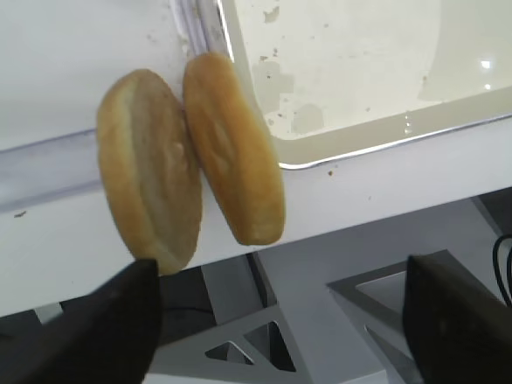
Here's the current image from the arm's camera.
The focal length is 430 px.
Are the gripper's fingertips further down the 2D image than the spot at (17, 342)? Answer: no
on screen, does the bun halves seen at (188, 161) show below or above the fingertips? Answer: above
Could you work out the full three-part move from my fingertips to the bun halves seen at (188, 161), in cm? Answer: 4.6 left / 0.5 up / 10.3 forward
